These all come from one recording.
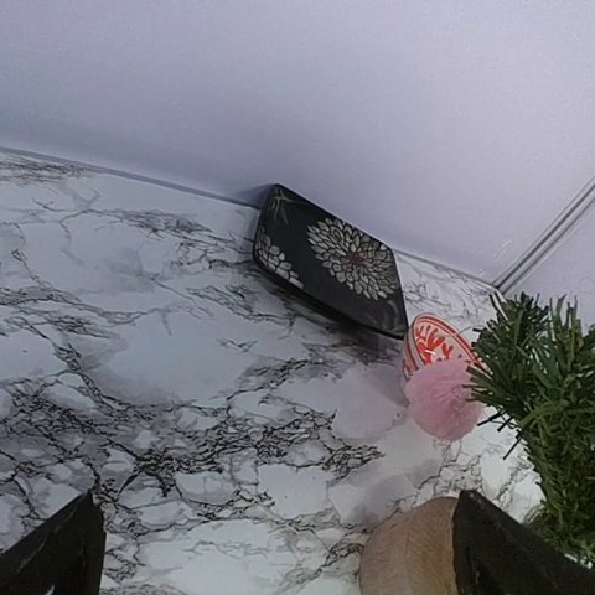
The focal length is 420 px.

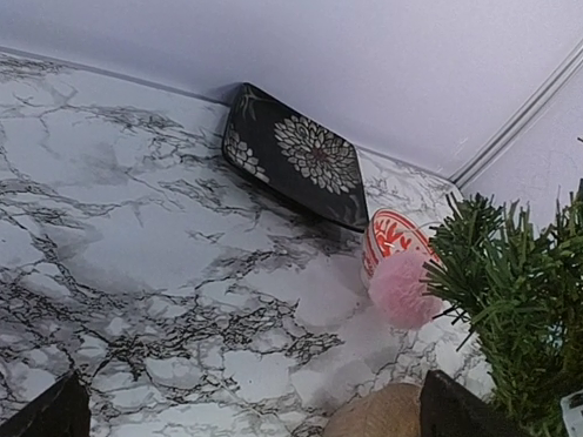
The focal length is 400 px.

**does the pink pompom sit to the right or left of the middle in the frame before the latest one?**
right

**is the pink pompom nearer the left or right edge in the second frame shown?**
right

